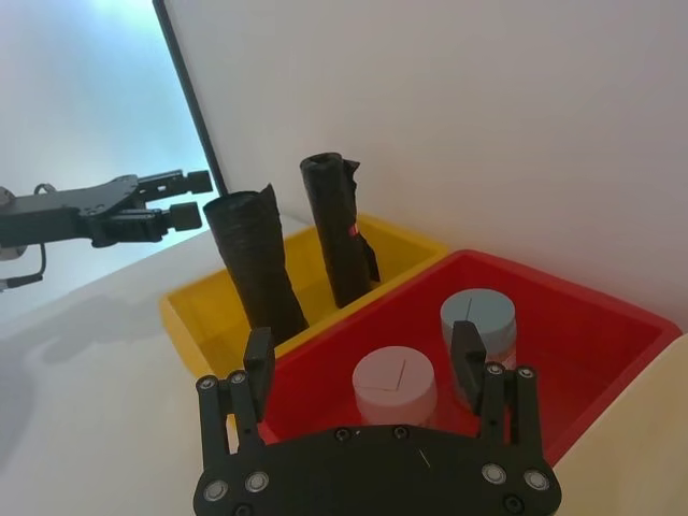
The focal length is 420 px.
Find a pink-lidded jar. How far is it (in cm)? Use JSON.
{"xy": [395, 378], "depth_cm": 24.9}
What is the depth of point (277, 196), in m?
0.752
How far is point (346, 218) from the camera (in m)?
0.403
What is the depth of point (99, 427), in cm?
38.6
